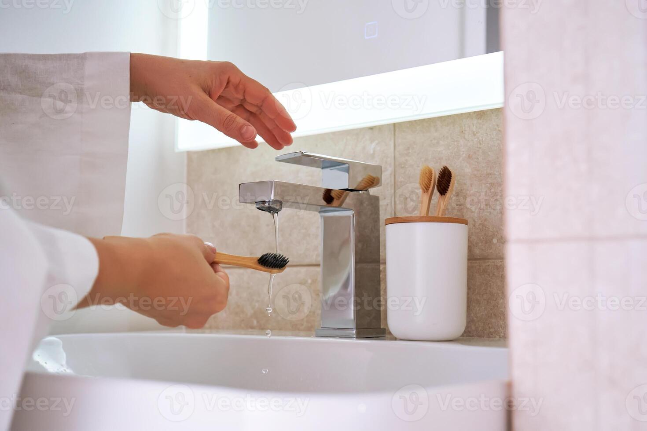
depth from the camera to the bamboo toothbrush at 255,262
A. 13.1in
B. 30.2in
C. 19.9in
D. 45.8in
B. 30.2in
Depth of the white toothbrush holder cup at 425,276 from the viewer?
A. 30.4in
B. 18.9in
A. 30.4in
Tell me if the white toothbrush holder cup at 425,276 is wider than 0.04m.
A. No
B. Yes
B. Yes
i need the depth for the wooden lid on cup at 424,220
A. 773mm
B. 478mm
A. 773mm
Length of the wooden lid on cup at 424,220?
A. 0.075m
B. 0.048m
A. 0.075m
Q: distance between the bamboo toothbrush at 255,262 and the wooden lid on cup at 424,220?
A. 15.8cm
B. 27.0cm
A. 15.8cm
